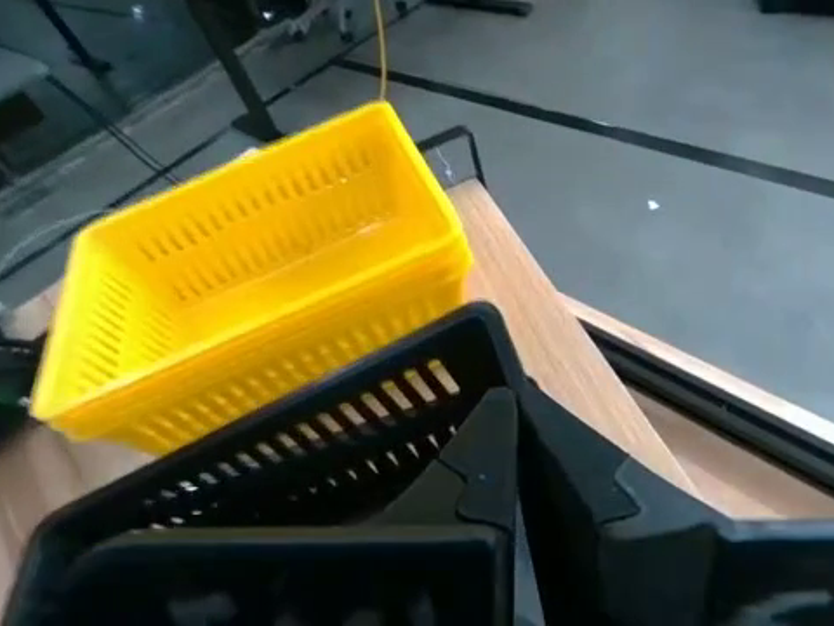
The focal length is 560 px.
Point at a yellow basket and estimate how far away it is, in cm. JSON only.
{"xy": [247, 296], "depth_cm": 28.8}
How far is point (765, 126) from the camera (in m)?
1.876
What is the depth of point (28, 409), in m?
0.492
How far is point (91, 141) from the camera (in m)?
2.982
